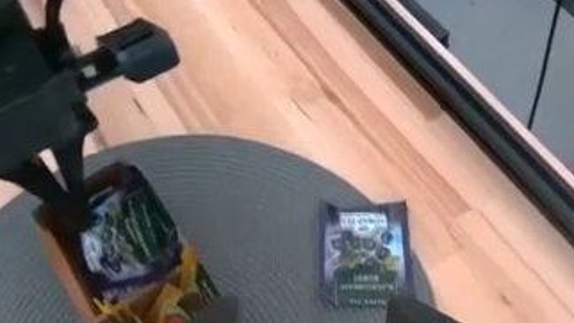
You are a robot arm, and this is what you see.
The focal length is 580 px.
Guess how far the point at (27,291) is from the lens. about 398 millimeters
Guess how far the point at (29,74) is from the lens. about 260 millimeters
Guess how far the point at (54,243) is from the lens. about 363 millimeters
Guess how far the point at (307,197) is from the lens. about 430 millimeters
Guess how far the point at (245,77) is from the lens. about 494 millimeters
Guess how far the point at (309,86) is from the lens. about 487 millimeters
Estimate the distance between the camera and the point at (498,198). about 425 millimeters
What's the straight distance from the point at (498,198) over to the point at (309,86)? about 173 millimeters
